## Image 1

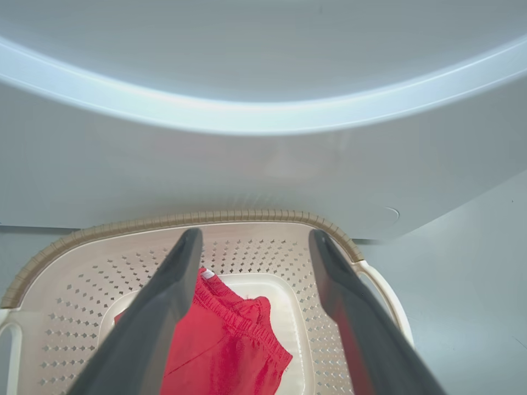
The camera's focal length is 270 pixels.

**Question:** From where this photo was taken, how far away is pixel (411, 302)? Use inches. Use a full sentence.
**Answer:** Along the camera's viewing axis, pixel (411, 302) is 14.9 inches out.

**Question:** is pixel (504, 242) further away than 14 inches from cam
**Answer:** yes

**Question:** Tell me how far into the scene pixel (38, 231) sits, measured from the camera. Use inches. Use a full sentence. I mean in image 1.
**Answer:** Along the camera's viewing axis, pixel (38, 231) is 12.3 inches out.

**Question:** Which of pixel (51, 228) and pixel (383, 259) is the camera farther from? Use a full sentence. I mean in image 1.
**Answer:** Of pixel (51, 228) and pixel (383, 259), the one farther from the camera is pixel (383, 259).

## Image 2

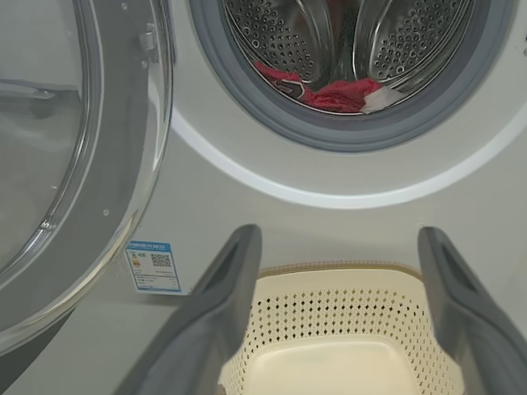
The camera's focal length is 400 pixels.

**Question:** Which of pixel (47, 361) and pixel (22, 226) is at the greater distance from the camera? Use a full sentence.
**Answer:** Of pixel (47, 361) and pixel (22, 226), the more remote from the camera is pixel (47, 361).

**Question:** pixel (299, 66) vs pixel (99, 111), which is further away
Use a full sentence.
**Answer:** Of the two, pixel (299, 66) and pixel (99, 111), the farther is pixel (299, 66).

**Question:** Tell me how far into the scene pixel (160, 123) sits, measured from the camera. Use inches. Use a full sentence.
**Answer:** The z-distance from the camera to pixel (160, 123) is 11.5 inches.

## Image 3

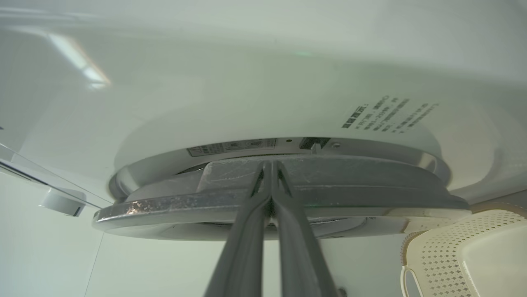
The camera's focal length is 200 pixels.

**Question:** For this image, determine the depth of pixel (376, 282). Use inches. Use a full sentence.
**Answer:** In camera coordinates, pixel (376, 282) has a depth of 25.7 inches.

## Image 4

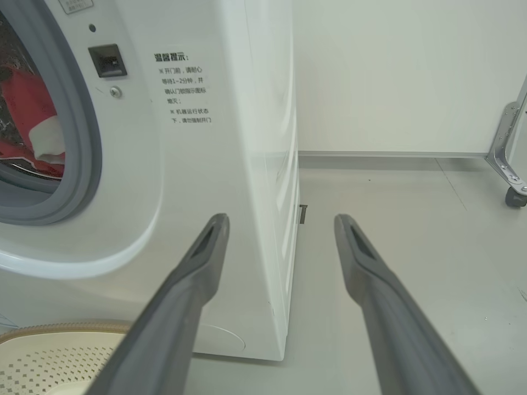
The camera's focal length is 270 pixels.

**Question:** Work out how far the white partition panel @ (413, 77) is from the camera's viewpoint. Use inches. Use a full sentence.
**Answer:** The range from the camera to the white partition panel @ (413, 77) is 26.8 inches.

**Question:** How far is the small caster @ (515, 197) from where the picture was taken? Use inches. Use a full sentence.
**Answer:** The scene depth at the small caster @ (515, 197) is 26.1 inches.

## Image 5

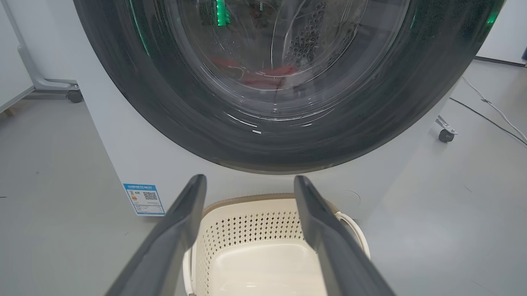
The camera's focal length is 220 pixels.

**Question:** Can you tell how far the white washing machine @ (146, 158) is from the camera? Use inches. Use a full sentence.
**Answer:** The white washing machine @ (146, 158) sits 15.1 inches from the camera.

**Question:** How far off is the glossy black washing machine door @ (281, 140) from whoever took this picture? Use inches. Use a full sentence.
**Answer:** The glossy black washing machine door @ (281, 140) sits 13.7 inches from the camera.

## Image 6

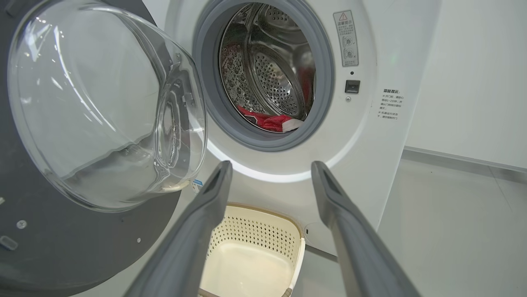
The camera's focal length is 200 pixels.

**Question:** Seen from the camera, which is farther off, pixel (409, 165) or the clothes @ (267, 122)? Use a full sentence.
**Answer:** Depth comparison of pixel (409, 165) and the clothes @ (267, 122): the farther is pixel (409, 165).

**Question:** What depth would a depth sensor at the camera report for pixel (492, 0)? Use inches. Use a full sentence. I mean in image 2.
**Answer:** Pixel (492, 0) appears at a camera distance of 13.5 inches.

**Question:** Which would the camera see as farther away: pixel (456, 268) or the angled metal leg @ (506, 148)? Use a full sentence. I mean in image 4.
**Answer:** From the camera's viewpoint, the farther of pixel (456, 268) and the angled metal leg @ (506, 148) is the angled metal leg @ (506, 148).

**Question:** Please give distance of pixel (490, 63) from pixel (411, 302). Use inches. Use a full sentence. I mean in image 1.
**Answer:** The distance separating pixel (490, 63) and pixel (411, 302) is roughly 13.1 inches.

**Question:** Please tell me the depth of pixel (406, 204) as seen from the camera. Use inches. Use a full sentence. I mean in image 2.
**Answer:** The distance between the lens and pixel (406, 204) is 18.7 inches.

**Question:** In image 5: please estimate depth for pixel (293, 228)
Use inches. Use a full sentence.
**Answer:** The distance from the camera to pixel (293, 228) is 19.2 inches.

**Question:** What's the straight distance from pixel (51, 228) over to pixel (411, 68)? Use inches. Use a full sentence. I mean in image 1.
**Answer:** Pixel (51, 228) and pixel (411, 68) sit about 15.4 inches from each other.

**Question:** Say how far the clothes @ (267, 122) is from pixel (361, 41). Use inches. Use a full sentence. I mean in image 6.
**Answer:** The vector from the clothes @ (267, 122) to pixel (361, 41) has a length of 11.5 inches.

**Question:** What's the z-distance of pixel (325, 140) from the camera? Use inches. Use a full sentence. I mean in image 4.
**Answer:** Pixel (325, 140) appears at a camera distance of 32.4 inches.

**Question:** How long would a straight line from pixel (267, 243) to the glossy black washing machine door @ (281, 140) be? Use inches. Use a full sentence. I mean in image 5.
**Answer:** From pixel (267, 243) to the glossy black washing machine door @ (281, 140) it is 10.6 inches.

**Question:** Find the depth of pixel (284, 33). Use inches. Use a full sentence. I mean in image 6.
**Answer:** Looking through the camera, pixel (284, 33) is about 25.4 inches away.

